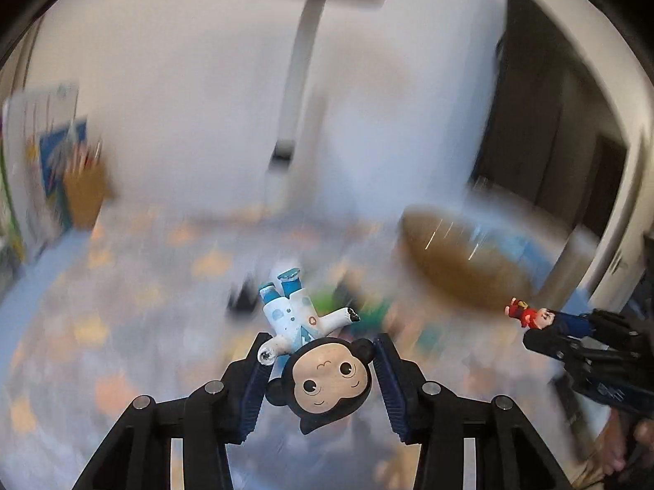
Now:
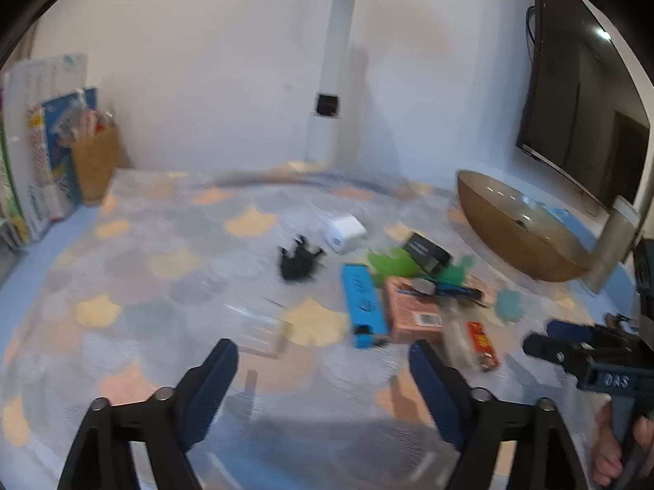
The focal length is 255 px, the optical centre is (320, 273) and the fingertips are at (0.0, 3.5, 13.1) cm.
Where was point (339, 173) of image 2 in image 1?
[292, 217]
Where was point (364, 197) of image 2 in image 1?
[310, 240]
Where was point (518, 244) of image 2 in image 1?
[462, 277]
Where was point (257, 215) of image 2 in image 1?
[217, 255]
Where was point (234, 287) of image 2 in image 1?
[195, 318]
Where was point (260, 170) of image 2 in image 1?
[223, 215]
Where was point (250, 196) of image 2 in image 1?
[213, 239]
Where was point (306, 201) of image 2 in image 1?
[259, 245]
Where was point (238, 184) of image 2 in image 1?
[205, 225]
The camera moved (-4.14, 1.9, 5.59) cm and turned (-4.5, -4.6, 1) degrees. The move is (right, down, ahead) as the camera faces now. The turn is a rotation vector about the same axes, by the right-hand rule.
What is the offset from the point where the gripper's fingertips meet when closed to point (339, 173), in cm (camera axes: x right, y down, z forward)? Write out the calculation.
Match in image 1: (292, 217)
Lens distortion: too large to triangulate
Estimated depth ≈ 33.3 cm
Right of the camera ≈ 2.6 cm
Down from the camera ≈ -13.8 cm
From the fingertips = (right, down, depth) - fingertips = (2.6, -13.8, 33.3) - (0.0, 3.5, 13.1) = (2.6, -17.3, 20.2) cm
Is that point where the fingertips would close? no
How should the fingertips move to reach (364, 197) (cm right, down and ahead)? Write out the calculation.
Match in image 1: (310, 240)
Lens distortion: small
With the camera's turn undone = (310, 240) rotated by (4.5, 4.6, -1) degrees = (330, 219)
Shift in x = 330 - 364 = -34 px
Pixels from centre = 330 - 320 = 10 px
Depth = (focal length * move right - pixels from centre * move ahead) / shift = (255 * (-4.14) - 10 * 5.59) / (-34) = (-1055.7 - 55.9) / (-34) = -1111.6 / (-34) = 32.7 cm
Right of the camera ≈ 5.8 cm
Down from the camera ≈ -10.1 cm
From the fingertips = (right, down, depth) - fingertips = (5.8, -10.1, 32.7) - (0.0, 3.5, 13.1) = (5.8, -13.6, 19.6) cm
Is that point where the fingertips would close? no
